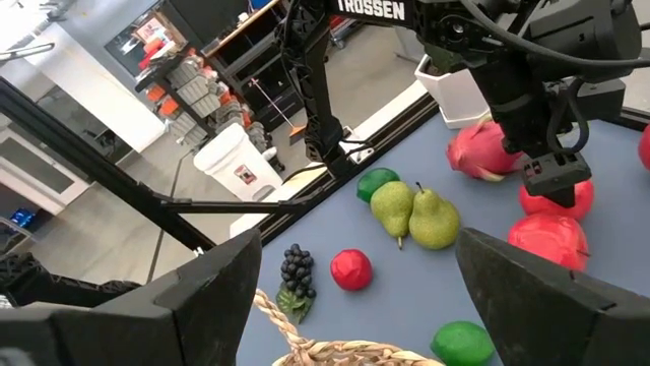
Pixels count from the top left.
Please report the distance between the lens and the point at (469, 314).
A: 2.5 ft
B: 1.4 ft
B
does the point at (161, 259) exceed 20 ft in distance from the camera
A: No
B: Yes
A
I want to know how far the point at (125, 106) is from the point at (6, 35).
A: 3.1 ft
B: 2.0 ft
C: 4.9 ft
C
